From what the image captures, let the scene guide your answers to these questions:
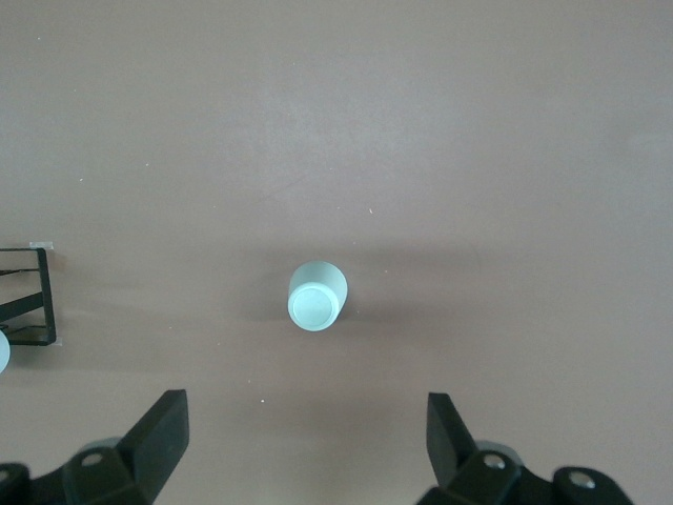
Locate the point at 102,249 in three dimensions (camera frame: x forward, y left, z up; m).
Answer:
(0.531, 0.311, 0.006)

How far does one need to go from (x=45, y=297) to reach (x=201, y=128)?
12.11 inches

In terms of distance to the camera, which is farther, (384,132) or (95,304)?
(95,304)

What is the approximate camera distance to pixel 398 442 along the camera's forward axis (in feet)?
1.867

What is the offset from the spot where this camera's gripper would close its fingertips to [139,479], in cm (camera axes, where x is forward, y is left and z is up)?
(-4.8, 4.7, -0.5)

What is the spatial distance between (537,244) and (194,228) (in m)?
0.442

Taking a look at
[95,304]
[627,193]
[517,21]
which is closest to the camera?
[517,21]

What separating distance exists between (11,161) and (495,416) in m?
0.723

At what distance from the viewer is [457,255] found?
52.2 cm

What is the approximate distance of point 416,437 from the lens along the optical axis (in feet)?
1.861

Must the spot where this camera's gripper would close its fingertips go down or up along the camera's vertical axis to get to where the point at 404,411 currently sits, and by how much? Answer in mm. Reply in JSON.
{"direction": "down", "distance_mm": 158}

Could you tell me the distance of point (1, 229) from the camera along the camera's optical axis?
20.83 inches

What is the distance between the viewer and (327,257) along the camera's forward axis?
0.527m

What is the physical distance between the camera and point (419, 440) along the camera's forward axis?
1.864ft

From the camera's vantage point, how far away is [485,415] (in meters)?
0.560

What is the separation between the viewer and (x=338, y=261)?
0.527 meters

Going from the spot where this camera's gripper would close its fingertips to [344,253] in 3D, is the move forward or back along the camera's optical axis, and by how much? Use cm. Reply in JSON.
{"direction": "forward", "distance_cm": 36.2}

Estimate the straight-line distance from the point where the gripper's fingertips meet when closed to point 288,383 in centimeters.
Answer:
41.5

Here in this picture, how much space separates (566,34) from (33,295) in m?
0.730

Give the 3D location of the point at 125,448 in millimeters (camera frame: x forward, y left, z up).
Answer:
(113, 60, -55)

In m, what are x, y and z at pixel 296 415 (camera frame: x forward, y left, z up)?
(0.565, 0.060, -0.224)

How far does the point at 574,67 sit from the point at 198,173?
1.559ft

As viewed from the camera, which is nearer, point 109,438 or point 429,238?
point 429,238

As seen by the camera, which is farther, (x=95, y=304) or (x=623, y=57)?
(x=95, y=304)

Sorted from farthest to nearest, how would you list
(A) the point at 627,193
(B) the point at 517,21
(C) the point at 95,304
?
(C) the point at 95,304 → (A) the point at 627,193 → (B) the point at 517,21

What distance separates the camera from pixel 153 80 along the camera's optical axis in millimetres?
494

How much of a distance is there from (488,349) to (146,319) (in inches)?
18.16
